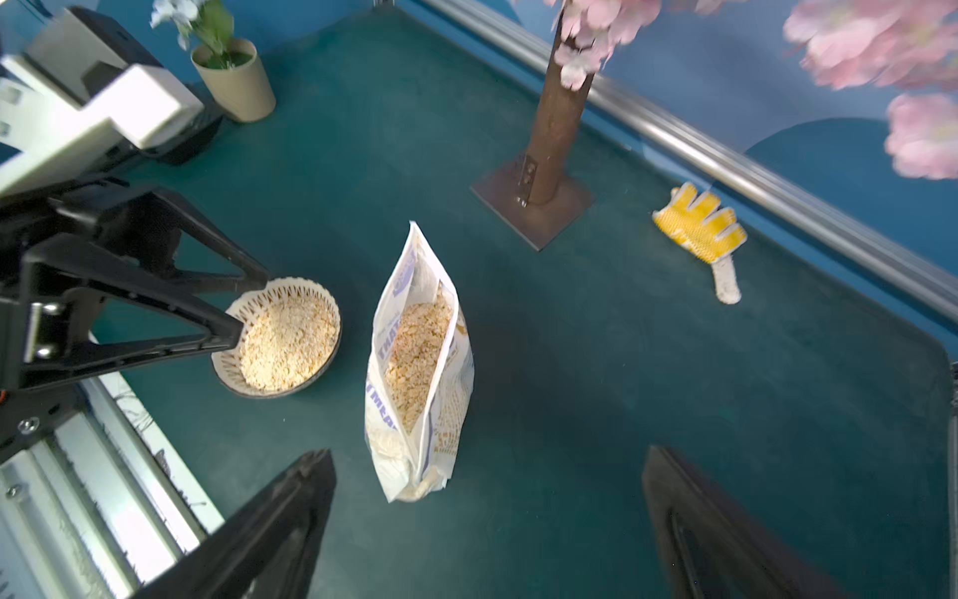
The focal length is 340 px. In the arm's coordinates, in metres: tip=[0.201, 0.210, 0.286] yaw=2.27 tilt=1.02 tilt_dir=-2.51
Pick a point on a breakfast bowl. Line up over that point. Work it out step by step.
Breakfast bowl: at (290, 283)
Going straight down, the gripper lands at: (448, 502)
Offset right in the image ≈ -0.184 m
Offset up in the image ≈ 0.187 m
Image right, in the arm's axes = (cos(yaw), sin(yaw)) = (cos(2.27), sin(2.27)) = (-0.644, 0.765)
Image up, in the arm's axes = (-sin(yaw), cos(yaw)) = (-0.765, -0.644)
Move = offset right * image right + offset up * image up = -0.184 * (-0.644, 0.765) + 0.187 * (-0.765, -0.644) = (-0.025, -0.261) m
Goal = tip + move = (0.201, 0.210) + (-0.025, -0.261) = (0.176, -0.051) m
Length of the move = sqrt((-0.025)^2 + (-0.261)^2) = 0.262 m
Lined up already (within 0.02 m)? 0.262 >= 0.02, so no
